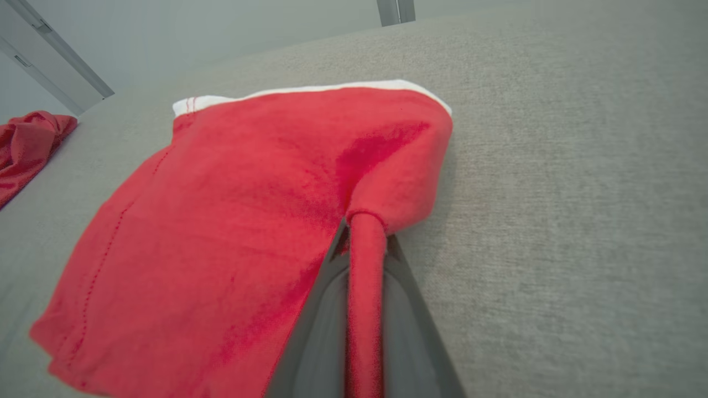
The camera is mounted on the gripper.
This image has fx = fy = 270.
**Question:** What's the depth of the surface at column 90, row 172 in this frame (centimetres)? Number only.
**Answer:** 26.1

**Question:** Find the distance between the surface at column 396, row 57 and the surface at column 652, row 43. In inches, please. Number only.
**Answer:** 6.5

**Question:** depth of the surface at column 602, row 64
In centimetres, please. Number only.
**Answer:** 15.6

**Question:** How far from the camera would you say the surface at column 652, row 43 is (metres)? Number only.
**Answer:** 0.158

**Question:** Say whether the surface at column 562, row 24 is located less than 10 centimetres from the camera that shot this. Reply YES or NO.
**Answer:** NO

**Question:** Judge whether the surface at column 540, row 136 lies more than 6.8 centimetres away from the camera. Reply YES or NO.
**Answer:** YES

